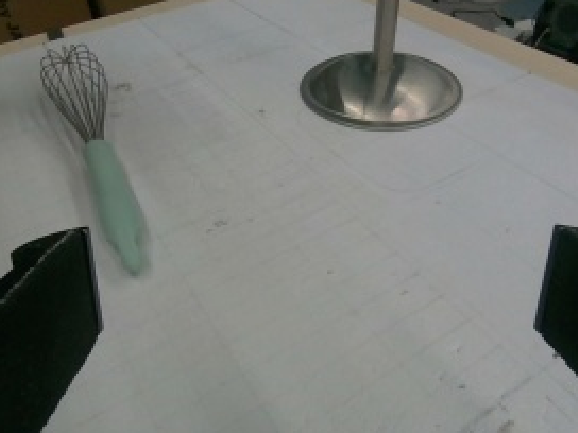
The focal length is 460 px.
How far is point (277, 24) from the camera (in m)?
0.560
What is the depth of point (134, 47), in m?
0.536
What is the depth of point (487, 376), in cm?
22.3
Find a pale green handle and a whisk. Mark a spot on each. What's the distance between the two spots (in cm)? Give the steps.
Pale green handle: at (115, 198), depth ≈ 31.2 cm
Whisk: at (75, 81), depth ≈ 48.2 cm
Offset in the image plane ≈ 16.5 cm
Depth offset = 48.2 − 31.2 = 17.0 cm
Distance = √(offset in the image plane² + depth offset²) = √(16.5² + 17.0²) = 23.7 cm
